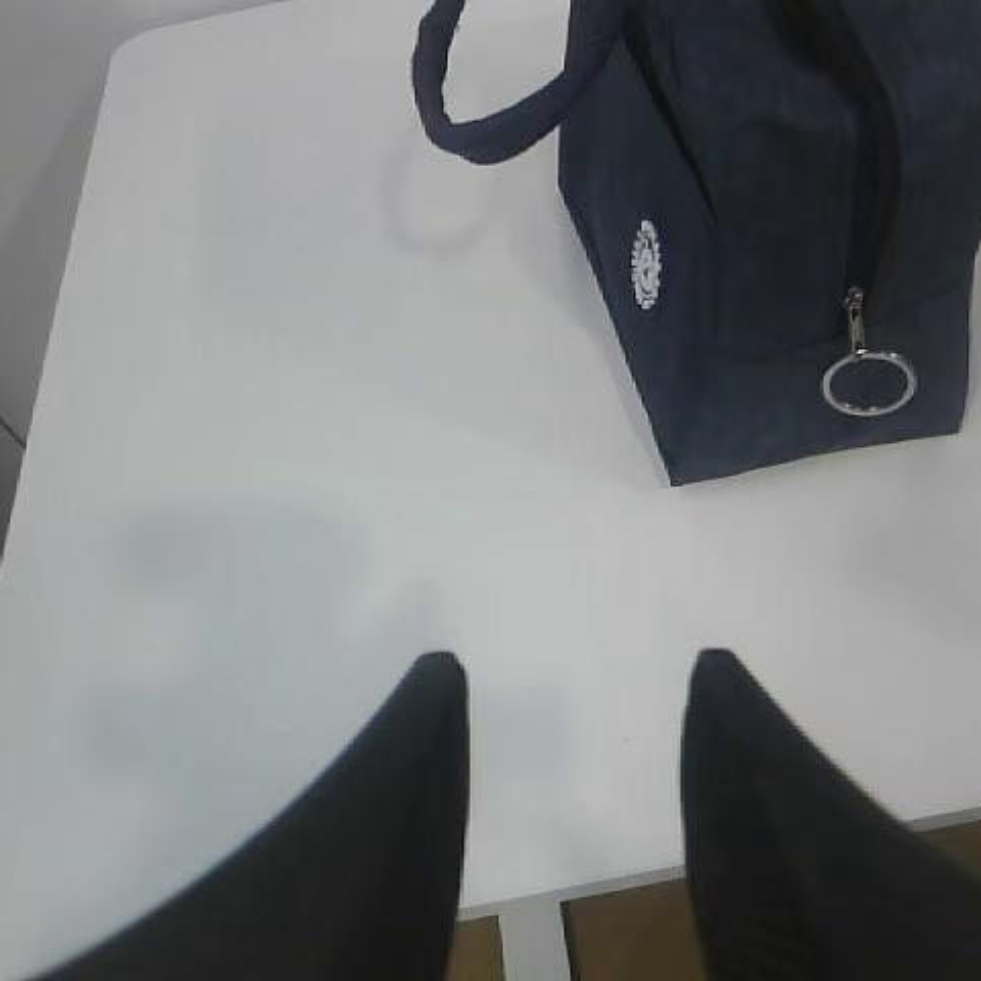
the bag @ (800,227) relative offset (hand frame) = 7.3 centimetres right, 3.0 centimetres up, 22.2 centimetres forward
